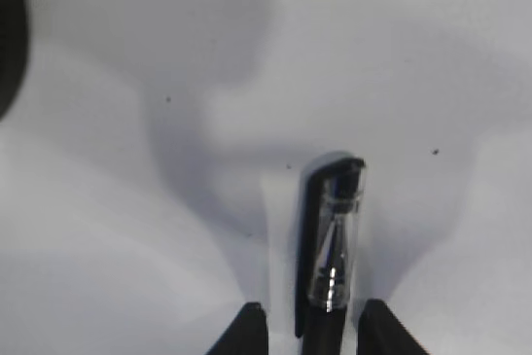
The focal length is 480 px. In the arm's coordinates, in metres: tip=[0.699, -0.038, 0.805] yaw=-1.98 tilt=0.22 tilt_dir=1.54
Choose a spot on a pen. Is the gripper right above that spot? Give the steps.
Pen: pixel (334, 243)
Going straight down, the gripper lands at: (308, 315)
Gap right in the picture: about 0.005 m
Gap up in the picture: about 0.021 m
Picture right, in the arm's axes = (cos(yaw), sin(yaw)) = (cos(-1.98), sin(-1.98)) = (-0.398, -0.917)
Picture up, in the arm's axes = (-sin(yaw), cos(yaw)) = (0.917, -0.398)
Move = gap right * picture right + gap up * picture up = 0.005 * (-0.398, -0.917) + 0.021 * (0.917, -0.398) = (0.017, -0.013) m
Target = tip + move = (0.699, -0.038) + (0.017, -0.013) = (0.716, -0.051) m
Distance to move = sqrt(0.017^2 + (-0.013)^2) = 0.021 m
Lined up (within 0.02 m)? 0.021 >= 0.02, so no
